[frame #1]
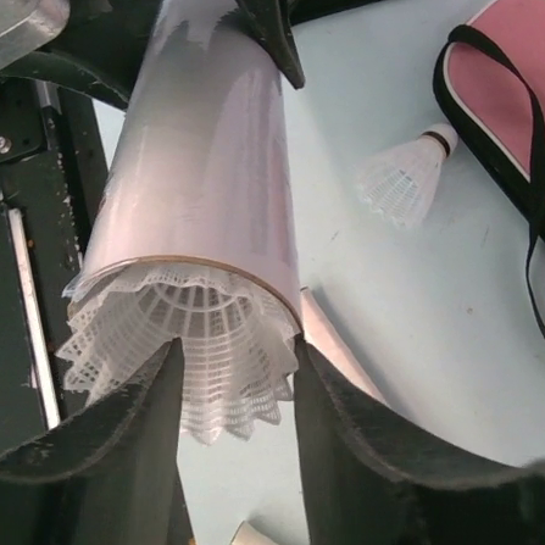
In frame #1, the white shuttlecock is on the right.
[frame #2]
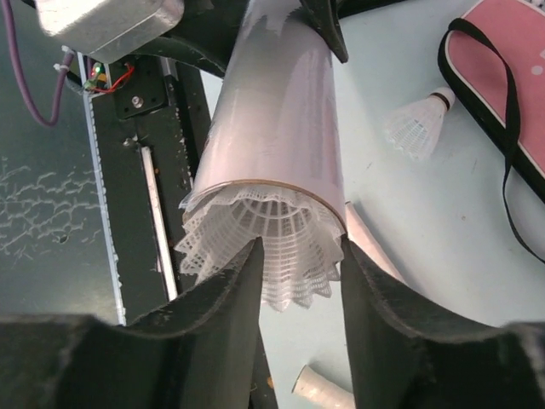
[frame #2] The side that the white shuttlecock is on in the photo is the right.
